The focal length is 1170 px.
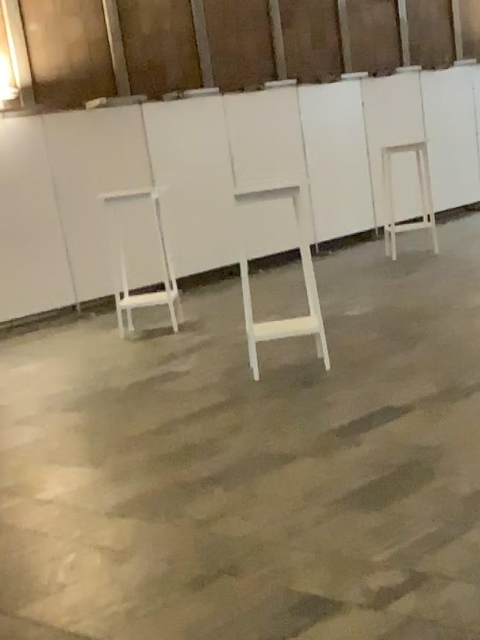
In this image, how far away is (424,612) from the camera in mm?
3563

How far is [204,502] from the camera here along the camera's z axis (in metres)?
4.85

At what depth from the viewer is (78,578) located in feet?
13.9

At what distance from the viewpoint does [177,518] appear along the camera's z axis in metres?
4.71

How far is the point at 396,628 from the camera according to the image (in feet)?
11.4
